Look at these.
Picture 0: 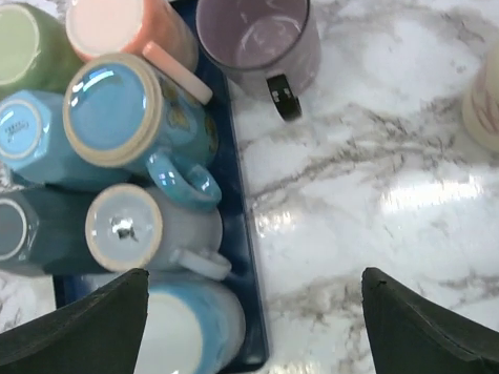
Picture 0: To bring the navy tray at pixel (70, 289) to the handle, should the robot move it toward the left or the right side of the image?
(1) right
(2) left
1
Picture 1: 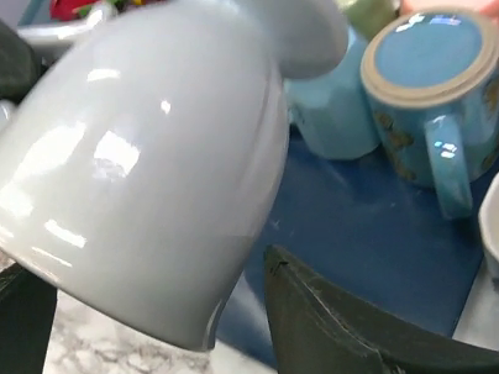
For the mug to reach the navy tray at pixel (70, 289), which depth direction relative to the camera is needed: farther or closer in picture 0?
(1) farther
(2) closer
1
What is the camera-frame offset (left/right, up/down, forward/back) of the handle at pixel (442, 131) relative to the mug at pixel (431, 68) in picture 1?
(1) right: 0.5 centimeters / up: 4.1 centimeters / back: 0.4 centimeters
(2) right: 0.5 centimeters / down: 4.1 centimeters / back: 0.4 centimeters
2
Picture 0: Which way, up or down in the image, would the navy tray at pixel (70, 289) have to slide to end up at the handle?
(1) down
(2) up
2
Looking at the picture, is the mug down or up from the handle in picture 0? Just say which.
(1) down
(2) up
1
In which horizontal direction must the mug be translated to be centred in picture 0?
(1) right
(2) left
1
